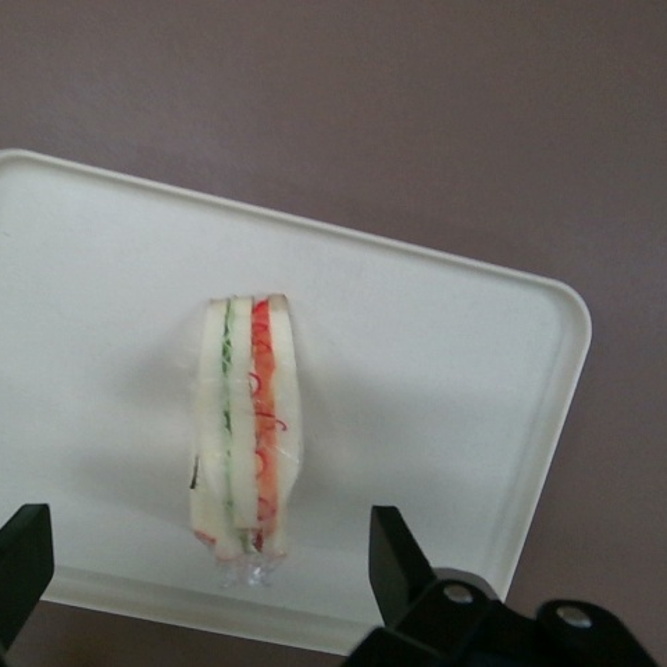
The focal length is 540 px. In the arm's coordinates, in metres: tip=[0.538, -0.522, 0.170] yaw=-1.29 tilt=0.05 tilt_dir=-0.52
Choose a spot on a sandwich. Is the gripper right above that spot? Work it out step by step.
Sandwich: pixel (248, 423)
Spot straight below the gripper: (221, 419)
Gap right in the image ≈ 0.013 m
Gap up in the image ≈ -0.002 m
Image right, in the arm's axes = (cos(yaw), sin(yaw)) = (cos(-1.29), sin(-1.29)) = (0.277, -0.961)
Image up, in the arm's axes = (-sin(yaw), cos(yaw)) = (0.961, 0.277)
Move = gap right * image right + gap up * image up = 0.013 * (0.277, -0.961) + (-0.002) * (0.961, 0.277) = (0.002, -0.013) m
Target = tip + move = (0.538, -0.522) + (0.002, -0.013) = (0.540, -0.535) m
Distance to move = sqrt(0.002^2 + (-0.013)^2) = 0.013 m
Lined up (within 0.02 m)? 0.013 < 0.02, so yes
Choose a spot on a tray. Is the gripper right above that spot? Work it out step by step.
Tray: pixel (59, 348)
Spot straight below the gripper: (221, 419)
Gap right in the image ≈ -0.097 m
Gap up in the image ≈ 0.029 m
Image right, in the arm's axes = (cos(yaw), sin(yaw)) = (cos(-1.29), sin(-1.29)) = (0.277, -0.961)
Image up, in the arm's axes = (-sin(yaw), cos(yaw)) = (0.961, 0.277)
Move = gap right * image right + gap up * image up = -0.097 * (0.277, -0.961) + 0.029 * (0.961, 0.277) = (0.001, 0.101) m
Target = tip + move = (0.538, -0.522) + (0.001, 0.101) = (0.539, -0.421) m
Distance to move = sqrt(0.001^2 + 0.101^2) = 0.101 m
Lined up (within 0.02 m)? 0.101 >= 0.02, so no
